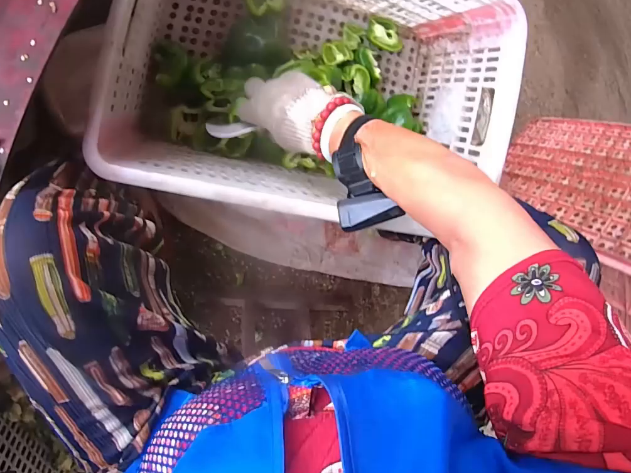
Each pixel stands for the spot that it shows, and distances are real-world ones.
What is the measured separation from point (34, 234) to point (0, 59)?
0.599 ft

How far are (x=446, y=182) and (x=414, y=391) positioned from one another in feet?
0.515

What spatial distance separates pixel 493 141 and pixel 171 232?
0.555m

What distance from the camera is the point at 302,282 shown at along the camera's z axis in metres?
0.761

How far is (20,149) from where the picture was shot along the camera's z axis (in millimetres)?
510

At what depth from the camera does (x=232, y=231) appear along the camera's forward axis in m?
0.683

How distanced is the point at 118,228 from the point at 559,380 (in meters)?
0.350

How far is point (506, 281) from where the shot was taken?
0.233m

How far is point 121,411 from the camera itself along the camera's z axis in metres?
0.262

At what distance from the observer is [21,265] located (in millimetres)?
197

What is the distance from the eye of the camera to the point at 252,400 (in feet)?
0.767

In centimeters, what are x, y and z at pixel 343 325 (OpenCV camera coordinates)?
(6.4, 19.3, 83.1)

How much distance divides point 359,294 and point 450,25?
0.555m

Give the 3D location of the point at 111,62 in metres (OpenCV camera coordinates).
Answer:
(-0.201, -0.176, 0.320)

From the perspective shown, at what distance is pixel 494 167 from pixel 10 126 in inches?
22.52

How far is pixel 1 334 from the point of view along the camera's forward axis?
7.90 inches

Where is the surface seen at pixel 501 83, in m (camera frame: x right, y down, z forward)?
(0.273, -0.209, 0.475)

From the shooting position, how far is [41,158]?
1.673 feet
